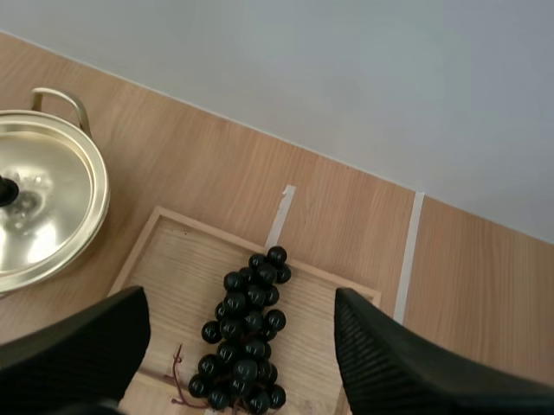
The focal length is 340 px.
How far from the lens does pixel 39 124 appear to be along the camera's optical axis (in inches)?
12.39

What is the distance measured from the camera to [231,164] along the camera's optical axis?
1.362 ft

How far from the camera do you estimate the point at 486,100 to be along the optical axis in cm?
28.7

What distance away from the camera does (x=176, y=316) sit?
1.104ft

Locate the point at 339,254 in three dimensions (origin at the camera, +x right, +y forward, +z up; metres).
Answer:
(0.071, 0.396, -0.052)

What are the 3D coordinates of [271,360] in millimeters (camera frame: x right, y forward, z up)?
(-8, 336, -151)

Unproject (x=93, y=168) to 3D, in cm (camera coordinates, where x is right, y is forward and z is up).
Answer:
(-17.1, 30.8, 4.0)

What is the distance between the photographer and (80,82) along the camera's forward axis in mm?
420

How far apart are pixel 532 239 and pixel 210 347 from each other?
0.43 metres

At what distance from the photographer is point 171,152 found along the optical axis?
409 mm

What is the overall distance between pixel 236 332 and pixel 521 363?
33.7cm

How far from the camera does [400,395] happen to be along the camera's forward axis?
6.6 centimetres

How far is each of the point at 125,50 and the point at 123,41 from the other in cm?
1.3

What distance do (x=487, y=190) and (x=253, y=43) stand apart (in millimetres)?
313

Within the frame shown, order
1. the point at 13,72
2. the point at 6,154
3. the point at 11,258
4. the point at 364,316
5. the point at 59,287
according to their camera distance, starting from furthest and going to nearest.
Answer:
the point at 13,72, the point at 59,287, the point at 6,154, the point at 11,258, the point at 364,316

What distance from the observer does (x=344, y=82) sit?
1.051 feet

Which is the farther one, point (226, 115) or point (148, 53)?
point (226, 115)

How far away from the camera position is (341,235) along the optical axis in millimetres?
405

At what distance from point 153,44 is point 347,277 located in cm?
33.5

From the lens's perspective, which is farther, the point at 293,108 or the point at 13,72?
the point at 13,72

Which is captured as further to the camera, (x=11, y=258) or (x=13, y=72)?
(x=13, y=72)

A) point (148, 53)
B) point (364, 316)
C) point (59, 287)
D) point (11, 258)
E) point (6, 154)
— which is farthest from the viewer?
point (148, 53)

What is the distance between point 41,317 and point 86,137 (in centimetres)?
18.2
